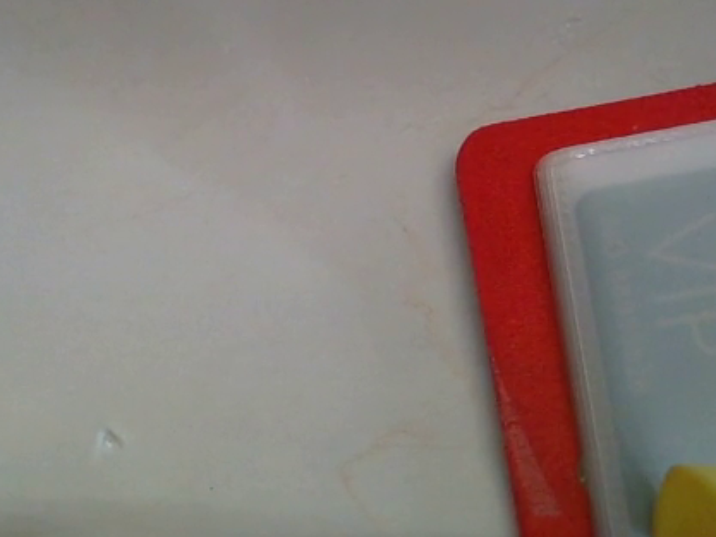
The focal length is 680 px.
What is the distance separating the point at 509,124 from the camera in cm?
10.7

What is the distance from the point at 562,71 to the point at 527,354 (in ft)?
0.147

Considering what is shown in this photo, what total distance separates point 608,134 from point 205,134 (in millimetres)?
64

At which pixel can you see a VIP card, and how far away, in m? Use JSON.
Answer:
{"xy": [715, 306], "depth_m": 0.107}

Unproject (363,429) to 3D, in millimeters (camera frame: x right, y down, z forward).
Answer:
(1, 26, 109)

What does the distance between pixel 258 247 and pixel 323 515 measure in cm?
4.4

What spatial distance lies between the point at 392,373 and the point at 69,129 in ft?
0.225

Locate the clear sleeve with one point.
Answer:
(577,211)

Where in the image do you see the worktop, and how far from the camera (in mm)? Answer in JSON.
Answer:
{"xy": [97, 184], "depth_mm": 112}

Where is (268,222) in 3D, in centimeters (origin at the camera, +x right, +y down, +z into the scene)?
(-1.5, -0.8, 11.0)

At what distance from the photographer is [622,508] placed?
0.349 ft

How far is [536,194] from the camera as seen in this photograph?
10.7cm

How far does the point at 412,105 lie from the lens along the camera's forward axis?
10.9 cm

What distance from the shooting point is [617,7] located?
108 millimetres

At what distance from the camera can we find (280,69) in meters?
0.111

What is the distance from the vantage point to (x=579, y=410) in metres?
0.107

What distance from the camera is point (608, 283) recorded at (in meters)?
0.107
